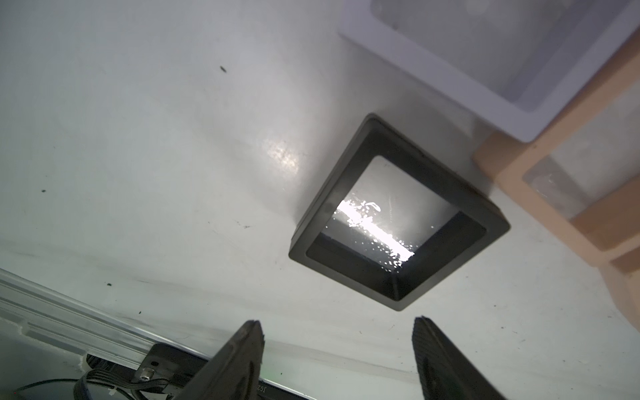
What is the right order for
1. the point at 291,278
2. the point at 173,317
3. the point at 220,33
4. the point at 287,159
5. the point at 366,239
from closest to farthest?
the point at 220,33, the point at 287,159, the point at 366,239, the point at 291,278, the point at 173,317

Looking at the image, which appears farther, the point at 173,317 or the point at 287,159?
the point at 173,317

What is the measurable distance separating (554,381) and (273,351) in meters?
0.243

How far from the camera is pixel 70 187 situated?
118mm

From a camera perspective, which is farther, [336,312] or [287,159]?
[336,312]

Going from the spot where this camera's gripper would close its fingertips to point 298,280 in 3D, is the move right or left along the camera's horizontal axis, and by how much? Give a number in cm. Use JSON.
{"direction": "left", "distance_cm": 2.0}

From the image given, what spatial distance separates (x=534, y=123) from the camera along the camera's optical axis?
0.230 feet

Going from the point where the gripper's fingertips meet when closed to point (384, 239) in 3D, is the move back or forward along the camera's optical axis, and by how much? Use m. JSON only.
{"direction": "forward", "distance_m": 0.025}

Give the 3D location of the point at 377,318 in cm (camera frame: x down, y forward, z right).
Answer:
(7.9, 16.0, 3.4)

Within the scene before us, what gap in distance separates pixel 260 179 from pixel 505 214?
11.7cm

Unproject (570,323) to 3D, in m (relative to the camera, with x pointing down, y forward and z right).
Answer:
(0.075, 0.146, 0.157)

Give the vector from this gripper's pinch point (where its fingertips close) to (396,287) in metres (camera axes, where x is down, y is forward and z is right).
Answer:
(-0.005, 0.030, 0.037)

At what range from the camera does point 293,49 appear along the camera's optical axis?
0.254ft

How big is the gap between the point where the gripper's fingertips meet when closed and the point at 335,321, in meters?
0.079

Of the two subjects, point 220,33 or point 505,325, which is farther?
point 505,325

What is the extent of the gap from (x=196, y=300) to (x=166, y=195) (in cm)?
8.9

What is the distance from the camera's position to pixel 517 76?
3.02 inches

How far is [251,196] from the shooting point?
0.367 feet

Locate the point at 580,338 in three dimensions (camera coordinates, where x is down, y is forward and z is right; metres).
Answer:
(0.089, 0.154, 0.173)

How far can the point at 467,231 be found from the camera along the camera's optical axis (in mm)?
101

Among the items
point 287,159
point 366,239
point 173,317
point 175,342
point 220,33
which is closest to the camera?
point 220,33

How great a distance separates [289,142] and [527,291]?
6.20 inches

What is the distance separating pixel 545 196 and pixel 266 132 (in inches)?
4.86

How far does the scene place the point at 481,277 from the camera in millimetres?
130

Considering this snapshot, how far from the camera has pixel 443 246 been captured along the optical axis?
4.27 inches

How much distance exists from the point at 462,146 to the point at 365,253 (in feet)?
0.229

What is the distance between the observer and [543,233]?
0.360 feet
